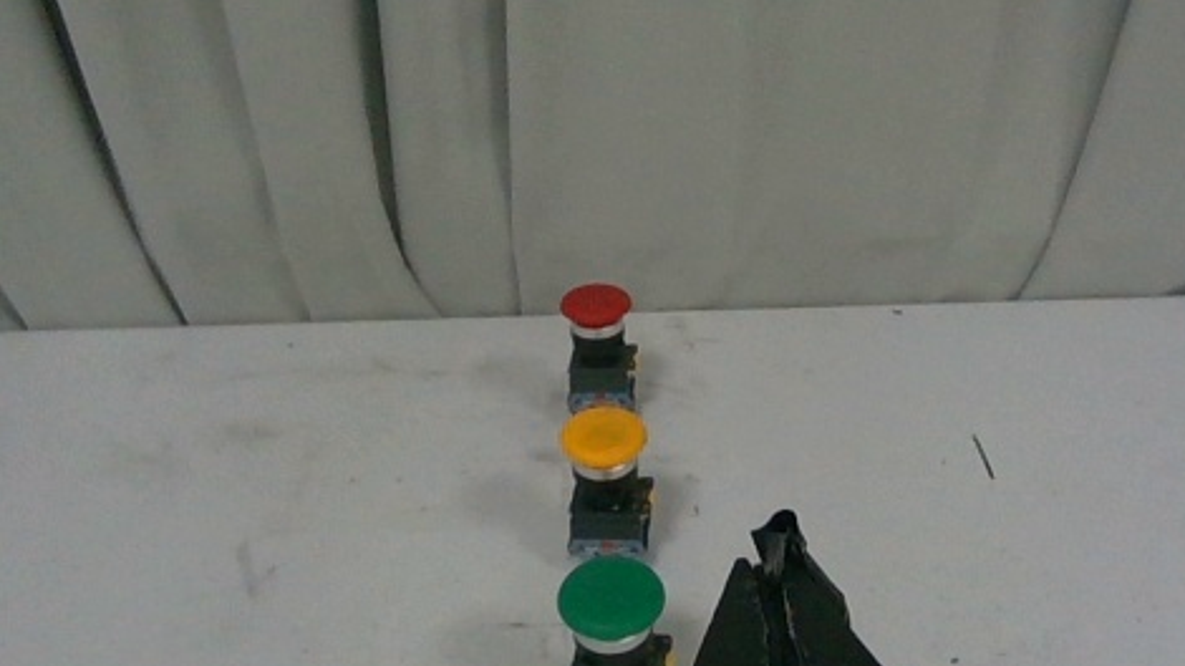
1. To get the red button near (596,303) over to the green button near (611,599), would it have to move closer to the camera or farther from the camera?
Closer
2. Is the green button near (611,599) thinner than 0.01 m across? Yes or no?
No
3. Is the width of the yellow cap near (601,440) under 0.024 m? Yes or no?
No
